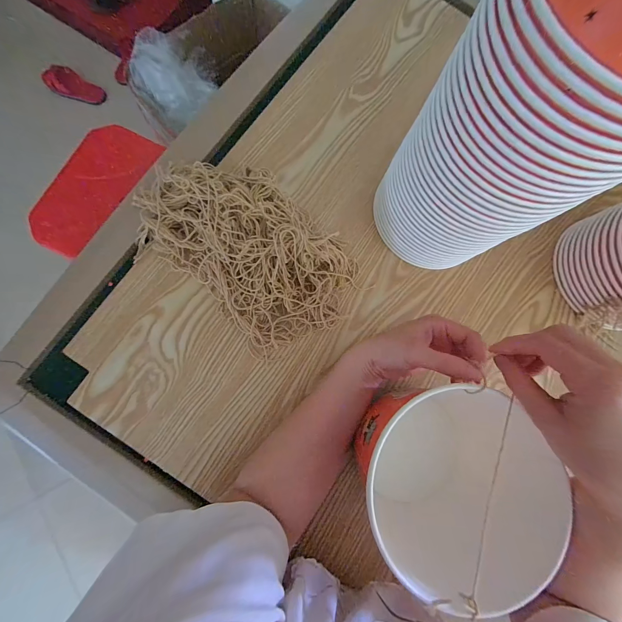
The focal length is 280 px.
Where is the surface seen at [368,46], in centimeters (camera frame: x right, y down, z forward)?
(9.0, -41.2, 43.8)

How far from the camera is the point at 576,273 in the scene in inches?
14.76

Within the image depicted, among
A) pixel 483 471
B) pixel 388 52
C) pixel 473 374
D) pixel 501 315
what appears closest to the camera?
pixel 473 374

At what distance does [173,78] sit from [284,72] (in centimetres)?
39.4

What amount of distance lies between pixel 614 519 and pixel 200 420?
0.369 m

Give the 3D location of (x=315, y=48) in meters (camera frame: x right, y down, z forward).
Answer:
(0.007, -0.396, 0.423)

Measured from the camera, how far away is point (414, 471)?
35.6cm

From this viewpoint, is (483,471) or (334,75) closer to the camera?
(483,471)

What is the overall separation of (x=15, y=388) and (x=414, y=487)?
1.624 ft

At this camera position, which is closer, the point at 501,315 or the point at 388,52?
the point at 501,315

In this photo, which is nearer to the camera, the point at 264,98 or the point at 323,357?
the point at 323,357

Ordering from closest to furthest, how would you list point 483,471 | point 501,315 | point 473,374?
point 473,374 → point 483,471 → point 501,315

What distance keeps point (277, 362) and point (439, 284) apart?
24.4 centimetres

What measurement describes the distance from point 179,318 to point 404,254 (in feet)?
0.999

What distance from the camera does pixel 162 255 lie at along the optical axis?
355 mm

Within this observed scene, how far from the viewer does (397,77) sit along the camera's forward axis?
42.9cm

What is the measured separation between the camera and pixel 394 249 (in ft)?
1.258

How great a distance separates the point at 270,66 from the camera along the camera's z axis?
430 mm

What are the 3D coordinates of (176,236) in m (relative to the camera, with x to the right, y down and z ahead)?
(-0.162, -0.090, 0.339)

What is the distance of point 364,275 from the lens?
378 millimetres

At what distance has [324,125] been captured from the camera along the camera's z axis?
41.1cm

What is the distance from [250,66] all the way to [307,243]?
33.2 centimetres

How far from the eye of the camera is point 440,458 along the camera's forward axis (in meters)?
0.347
